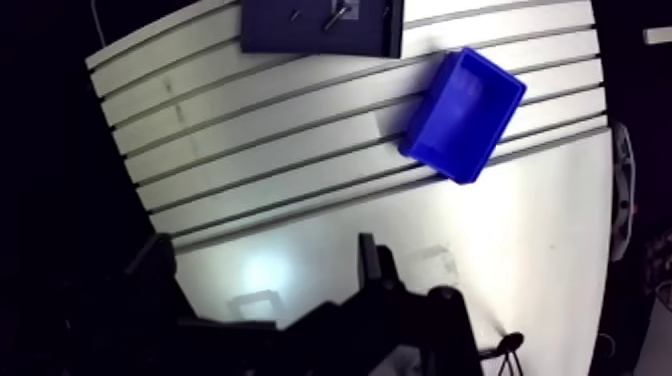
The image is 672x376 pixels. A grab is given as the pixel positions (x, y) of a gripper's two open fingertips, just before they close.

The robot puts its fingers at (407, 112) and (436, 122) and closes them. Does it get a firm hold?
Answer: Yes

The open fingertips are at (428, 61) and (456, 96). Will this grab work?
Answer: Yes

